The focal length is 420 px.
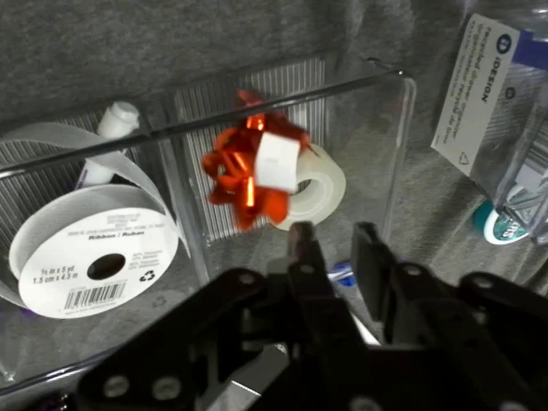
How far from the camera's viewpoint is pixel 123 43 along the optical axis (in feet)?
0.62

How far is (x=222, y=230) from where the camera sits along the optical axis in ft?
0.91

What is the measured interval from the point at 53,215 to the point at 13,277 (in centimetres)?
6.6

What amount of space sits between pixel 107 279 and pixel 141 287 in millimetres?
24

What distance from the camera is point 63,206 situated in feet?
0.65

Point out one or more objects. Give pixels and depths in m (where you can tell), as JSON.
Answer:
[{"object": "white ribbon spool", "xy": [98, 263], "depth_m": 0.221}, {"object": "tape roll", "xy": [326, 188], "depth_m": 0.266}, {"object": "shiny red ribbon bow", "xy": [255, 172]}]

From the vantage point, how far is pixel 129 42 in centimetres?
19.0

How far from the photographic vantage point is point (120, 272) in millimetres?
232

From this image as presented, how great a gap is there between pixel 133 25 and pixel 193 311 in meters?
0.14

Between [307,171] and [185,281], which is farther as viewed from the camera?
[185,281]

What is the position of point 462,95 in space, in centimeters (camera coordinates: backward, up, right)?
(-25.7, 6.6, 11.4)

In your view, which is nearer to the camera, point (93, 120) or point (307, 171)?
point (93, 120)

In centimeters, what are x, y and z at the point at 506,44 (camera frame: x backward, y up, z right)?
(-22.0, 8.3, 12.0)

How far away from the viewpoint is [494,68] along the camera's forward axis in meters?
0.23

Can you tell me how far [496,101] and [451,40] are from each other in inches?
1.85

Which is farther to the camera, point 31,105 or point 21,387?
point 21,387

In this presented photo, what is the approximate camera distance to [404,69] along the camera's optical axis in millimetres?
251

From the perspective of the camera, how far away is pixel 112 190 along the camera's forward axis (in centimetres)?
20.5
